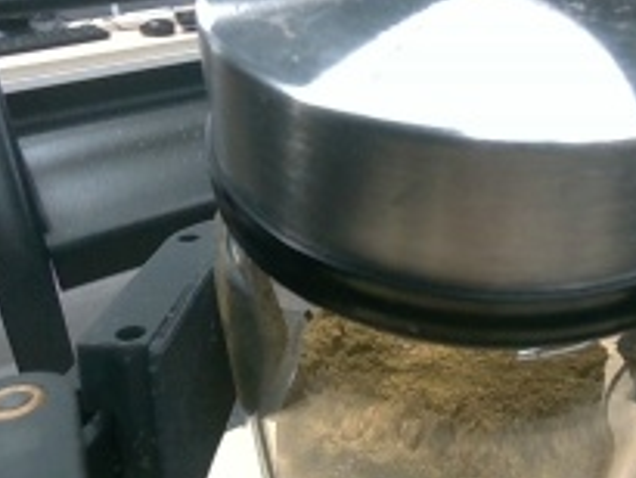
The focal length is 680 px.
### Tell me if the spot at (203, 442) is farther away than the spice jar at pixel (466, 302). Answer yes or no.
yes

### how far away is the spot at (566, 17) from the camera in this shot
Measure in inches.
2.4in

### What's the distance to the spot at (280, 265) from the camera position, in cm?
6.4cm

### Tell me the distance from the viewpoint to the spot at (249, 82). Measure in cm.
5.6cm

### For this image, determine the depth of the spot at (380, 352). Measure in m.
0.063m

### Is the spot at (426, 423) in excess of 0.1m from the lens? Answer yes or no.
no

